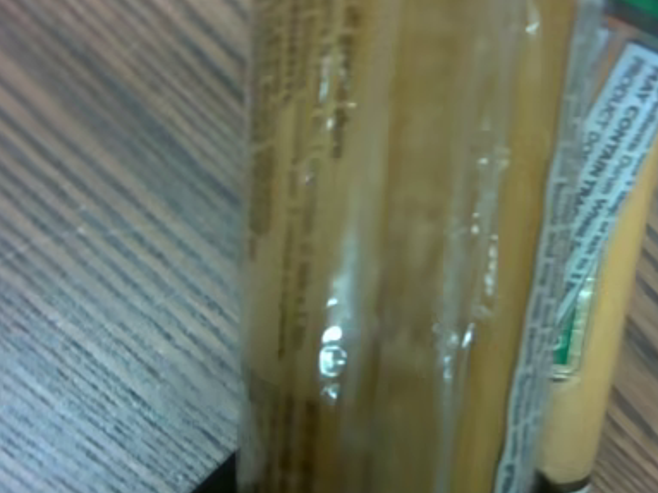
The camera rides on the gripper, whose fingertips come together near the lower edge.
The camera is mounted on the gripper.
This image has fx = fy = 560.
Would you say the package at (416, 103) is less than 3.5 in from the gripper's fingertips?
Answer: Yes.
